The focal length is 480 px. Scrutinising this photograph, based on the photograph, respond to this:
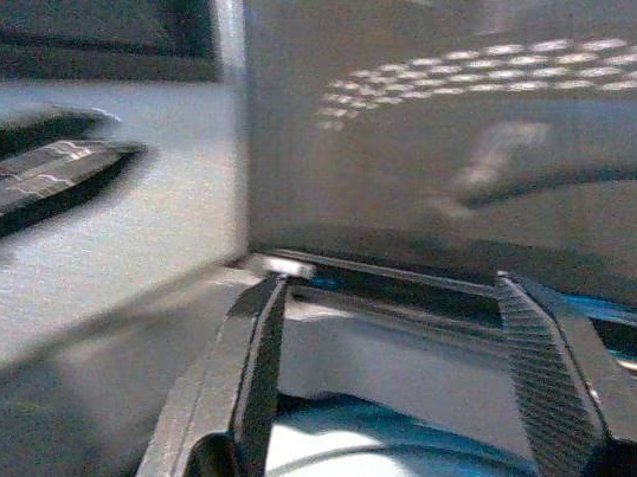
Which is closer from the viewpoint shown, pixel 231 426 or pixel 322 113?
pixel 231 426

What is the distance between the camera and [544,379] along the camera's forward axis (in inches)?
3.37

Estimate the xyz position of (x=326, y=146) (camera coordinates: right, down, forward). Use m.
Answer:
(0.005, -0.062, 0.320)

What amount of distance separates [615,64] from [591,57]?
0.01 meters

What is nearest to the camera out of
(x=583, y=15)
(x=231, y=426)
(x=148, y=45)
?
(x=231, y=426)

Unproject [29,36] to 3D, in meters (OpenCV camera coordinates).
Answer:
(-0.253, -0.177, 0.423)

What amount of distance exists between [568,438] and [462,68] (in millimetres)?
225

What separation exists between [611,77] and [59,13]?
1.504ft

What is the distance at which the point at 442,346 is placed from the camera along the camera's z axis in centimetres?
27.8

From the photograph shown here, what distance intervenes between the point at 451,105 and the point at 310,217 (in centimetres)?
12.6

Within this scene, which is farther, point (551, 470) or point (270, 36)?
point (270, 36)

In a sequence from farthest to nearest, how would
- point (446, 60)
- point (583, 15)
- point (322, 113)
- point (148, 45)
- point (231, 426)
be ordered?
point (148, 45) → point (322, 113) → point (446, 60) → point (583, 15) → point (231, 426)

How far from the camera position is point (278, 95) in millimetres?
327

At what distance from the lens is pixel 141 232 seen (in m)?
0.51

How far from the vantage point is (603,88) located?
0.22m

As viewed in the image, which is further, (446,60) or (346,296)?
(346,296)

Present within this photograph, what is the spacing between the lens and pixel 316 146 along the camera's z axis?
0.32m

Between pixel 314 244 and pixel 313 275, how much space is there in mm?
23

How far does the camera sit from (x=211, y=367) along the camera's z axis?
0.258 feet

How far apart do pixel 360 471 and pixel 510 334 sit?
0.30 meters

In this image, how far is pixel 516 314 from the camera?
0.10m

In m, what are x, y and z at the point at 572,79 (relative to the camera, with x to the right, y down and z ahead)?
(0.125, -0.078, 0.227)

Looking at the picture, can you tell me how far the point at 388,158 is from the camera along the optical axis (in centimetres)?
29.9
